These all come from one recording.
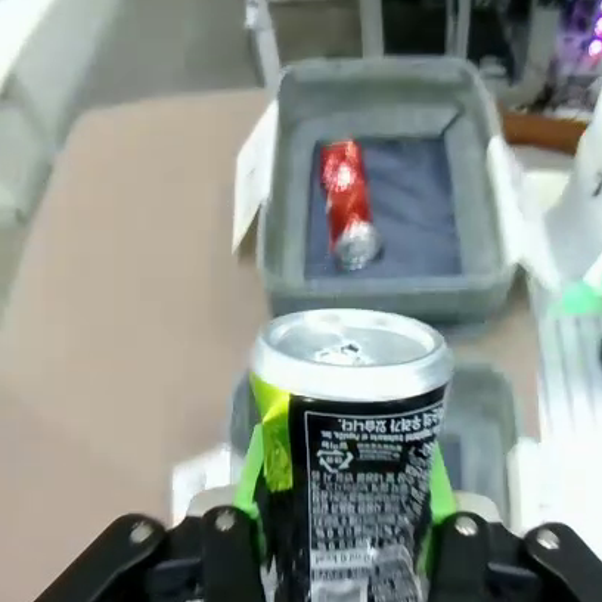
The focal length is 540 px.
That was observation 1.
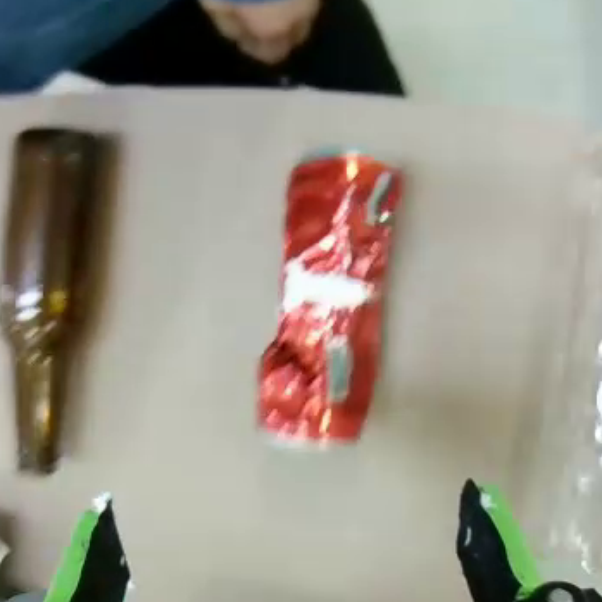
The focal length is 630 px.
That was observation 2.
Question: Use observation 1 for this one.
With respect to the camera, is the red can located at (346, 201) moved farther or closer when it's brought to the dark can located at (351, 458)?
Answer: closer

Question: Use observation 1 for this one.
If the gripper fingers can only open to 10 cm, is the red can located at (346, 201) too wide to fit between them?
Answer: no

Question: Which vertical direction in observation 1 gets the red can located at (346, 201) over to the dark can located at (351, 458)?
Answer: down

